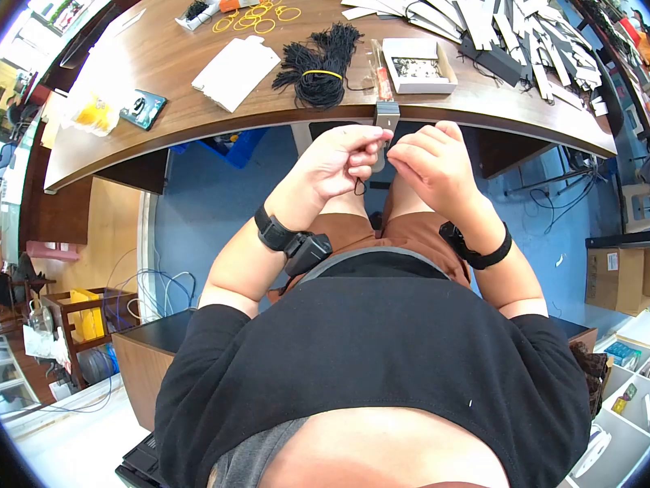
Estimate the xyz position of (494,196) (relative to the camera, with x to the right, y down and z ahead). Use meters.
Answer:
(0.878, -0.243, 1.071)

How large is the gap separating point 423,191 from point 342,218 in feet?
0.870

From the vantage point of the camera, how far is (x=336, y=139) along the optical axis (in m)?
0.271

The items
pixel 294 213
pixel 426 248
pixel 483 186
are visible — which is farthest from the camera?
pixel 483 186

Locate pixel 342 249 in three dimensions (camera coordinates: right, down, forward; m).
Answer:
(0.035, 0.011, 0.495)

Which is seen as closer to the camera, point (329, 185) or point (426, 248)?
point (329, 185)

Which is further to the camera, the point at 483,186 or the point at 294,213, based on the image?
the point at 483,186

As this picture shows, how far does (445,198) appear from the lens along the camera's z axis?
0.787 ft

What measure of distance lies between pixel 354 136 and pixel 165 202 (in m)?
1.295

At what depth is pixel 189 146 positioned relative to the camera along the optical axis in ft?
3.379

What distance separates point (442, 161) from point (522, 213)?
3.990 ft

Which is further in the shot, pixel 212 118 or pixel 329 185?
pixel 212 118

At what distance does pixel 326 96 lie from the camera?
319 mm

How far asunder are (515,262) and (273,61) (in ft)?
1.594

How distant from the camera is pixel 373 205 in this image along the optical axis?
1049 millimetres

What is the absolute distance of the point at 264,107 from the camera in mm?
343

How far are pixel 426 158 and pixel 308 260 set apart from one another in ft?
0.602

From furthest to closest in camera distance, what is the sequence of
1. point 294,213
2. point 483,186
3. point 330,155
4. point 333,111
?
point 483,186, point 333,111, point 294,213, point 330,155

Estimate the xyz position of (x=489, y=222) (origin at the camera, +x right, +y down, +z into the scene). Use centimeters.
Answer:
(19.9, -2.4, 25.8)

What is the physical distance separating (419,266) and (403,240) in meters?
0.083

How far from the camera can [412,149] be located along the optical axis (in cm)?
23.5

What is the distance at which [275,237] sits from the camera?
308 millimetres

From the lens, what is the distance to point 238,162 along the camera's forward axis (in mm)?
1074
